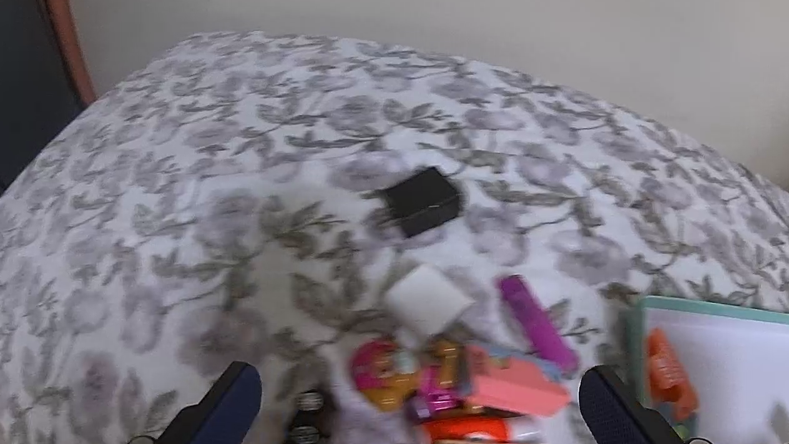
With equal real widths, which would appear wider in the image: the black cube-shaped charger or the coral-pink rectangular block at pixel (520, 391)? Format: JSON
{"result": "the coral-pink rectangular block"}
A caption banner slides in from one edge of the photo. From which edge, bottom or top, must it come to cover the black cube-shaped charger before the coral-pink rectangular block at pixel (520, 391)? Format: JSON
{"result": "top"}
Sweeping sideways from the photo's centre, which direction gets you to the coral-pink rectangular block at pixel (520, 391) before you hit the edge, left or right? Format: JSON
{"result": "right"}
